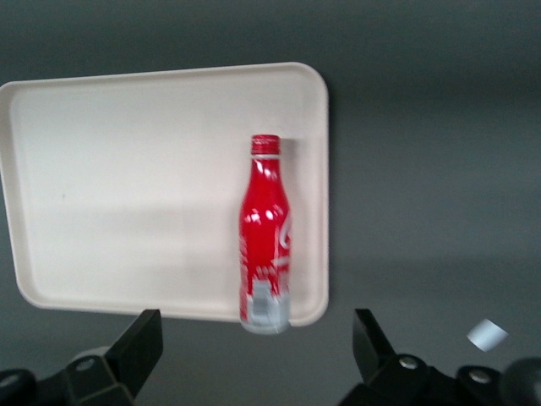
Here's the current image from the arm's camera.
- What is the distance between the coke bottle located at (265, 241) and the surface at (379, 381), measured point to point in millimetres? Not visible? Then just say "N/A".
- I'd say 241 mm.
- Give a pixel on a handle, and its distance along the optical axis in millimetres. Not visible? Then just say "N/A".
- N/A
- Who's closer to the camera, the tray located at (127, 186) or the surface at (344, 39)? Not visible? Then just say "N/A".
- The closer one is the surface at (344, 39).
- need distance the surface at (215, 342) to the surface at (509, 151)
[millimetres]
- Estimated: 370 mm.
